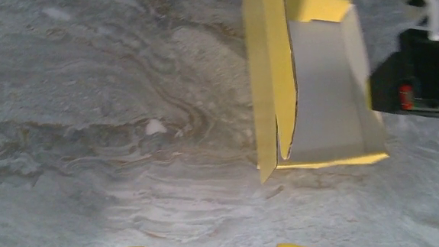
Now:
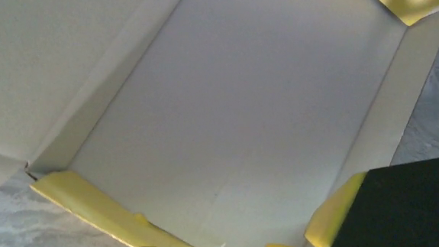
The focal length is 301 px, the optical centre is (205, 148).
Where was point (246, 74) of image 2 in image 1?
[303, 134]
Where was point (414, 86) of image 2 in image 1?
[396, 125]
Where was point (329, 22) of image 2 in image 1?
[341, 101]
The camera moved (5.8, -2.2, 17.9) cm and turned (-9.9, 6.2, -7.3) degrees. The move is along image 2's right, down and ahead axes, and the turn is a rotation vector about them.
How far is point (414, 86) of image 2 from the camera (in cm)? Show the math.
Match in image 1: (396, 125)
Lens distortion: small
With the camera's turn undone = (396, 125) rotated by (9.9, -6.2, 7.3) degrees = (361, 96)
Disparity in x = 361 − 414 = -53 px
Pixels from centre = 361 − 205 = 156 px
Depth = (focal length × move right − pixels from centre × move ahead) ÷ disparity = (301 × 5.8 − 156 × 17.9) ÷ (-53) = (1745.8 − 2792.4) ÷ (-53) = -1046.6 ÷ (-53) = 19.7 cm
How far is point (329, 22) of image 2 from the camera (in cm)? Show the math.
Match in image 1: (341, 101)
Lens distortion: small
With the camera's turn undone = (341, 101) rotated by (9.9, -6.2, 7.3) degrees = (316, 65)
Disparity in y = 65 − 22 = 43 px
Pixels from centre = 65 − 148 = -83 px
Depth = (focal length × move down − pixels from centre × move ahead) ÷ disparity = (301 × (-2.2) − (-83) × 17.9) ÷ 43 = (-662.2 − (-1485.7)) ÷ 43 = 823.5 ÷ 43 = 19.2 cm
